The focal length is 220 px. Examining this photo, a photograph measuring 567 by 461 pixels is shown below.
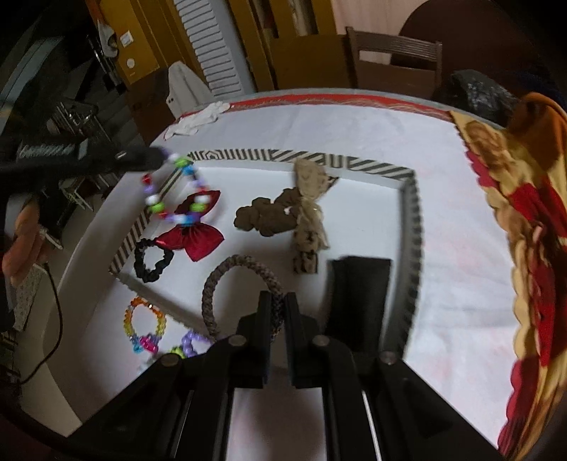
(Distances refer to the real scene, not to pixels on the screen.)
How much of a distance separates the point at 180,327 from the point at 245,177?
21.3 centimetres

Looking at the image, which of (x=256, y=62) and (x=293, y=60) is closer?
(x=293, y=60)

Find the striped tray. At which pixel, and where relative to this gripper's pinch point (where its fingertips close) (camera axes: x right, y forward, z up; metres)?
[413,248], offset (0.125, 0.039, 0.031)

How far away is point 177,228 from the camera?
248 millimetres

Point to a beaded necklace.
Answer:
(177, 192)

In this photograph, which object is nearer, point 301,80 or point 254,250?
point 254,250

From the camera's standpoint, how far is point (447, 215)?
199mm

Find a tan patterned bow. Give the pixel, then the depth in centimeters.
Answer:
(308, 202), 20.7 centimeters

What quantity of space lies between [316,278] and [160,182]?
33.2 centimetres

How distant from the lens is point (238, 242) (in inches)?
9.44

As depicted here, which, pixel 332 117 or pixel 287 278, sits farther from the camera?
pixel 332 117

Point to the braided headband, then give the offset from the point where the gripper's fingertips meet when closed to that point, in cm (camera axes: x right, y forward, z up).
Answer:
[213, 284], offset (-4.1, 0.6, 1.0)

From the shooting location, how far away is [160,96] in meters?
0.804

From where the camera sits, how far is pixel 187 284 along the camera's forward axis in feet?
0.741

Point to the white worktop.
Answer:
(461, 284)

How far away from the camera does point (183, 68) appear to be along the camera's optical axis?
0.696 metres

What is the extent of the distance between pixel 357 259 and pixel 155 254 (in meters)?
0.246

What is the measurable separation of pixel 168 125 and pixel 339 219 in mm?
1127

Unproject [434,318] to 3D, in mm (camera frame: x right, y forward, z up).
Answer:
(147, 151, -69)

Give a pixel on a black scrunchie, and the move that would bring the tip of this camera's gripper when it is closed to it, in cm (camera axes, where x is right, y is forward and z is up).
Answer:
(152, 261), offset (-16.2, 12.6, 1.2)

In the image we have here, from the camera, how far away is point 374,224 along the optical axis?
0.214 meters

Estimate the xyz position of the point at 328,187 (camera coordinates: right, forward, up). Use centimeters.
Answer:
(6.5, 25.0, 6.6)

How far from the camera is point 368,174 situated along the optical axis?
0.232 m
